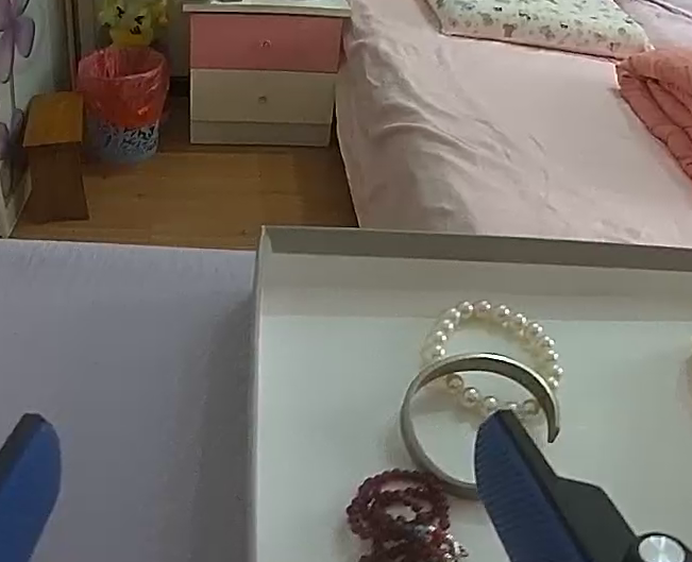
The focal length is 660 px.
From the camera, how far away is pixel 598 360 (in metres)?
0.307

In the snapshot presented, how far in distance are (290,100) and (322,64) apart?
147 mm

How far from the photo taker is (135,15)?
176.5 cm

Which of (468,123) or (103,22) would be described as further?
(103,22)

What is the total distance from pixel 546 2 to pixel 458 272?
171.0 centimetres

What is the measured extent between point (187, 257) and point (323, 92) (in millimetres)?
1623

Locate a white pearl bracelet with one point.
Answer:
(491, 334)

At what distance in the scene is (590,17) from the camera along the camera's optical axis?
1704 millimetres

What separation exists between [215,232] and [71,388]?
1362 mm

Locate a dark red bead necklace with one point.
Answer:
(412,552)

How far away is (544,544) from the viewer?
0.088m

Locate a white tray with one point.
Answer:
[272, 373]

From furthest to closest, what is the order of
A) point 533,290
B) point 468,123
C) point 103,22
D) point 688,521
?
1. point 103,22
2. point 468,123
3. point 533,290
4. point 688,521

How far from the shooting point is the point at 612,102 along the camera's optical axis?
4.752ft

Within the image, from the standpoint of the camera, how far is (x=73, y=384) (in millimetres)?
256

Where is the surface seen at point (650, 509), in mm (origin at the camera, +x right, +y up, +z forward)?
(129, -95, 240)

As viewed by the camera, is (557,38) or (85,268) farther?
(557,38)

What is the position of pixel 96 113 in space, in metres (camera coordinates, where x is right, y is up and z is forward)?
(-0.682, 0.464, 1.663)

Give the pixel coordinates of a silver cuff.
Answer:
[469,426]

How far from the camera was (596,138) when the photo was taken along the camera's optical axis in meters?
1.275

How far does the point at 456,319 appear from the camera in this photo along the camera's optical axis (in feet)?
1.016
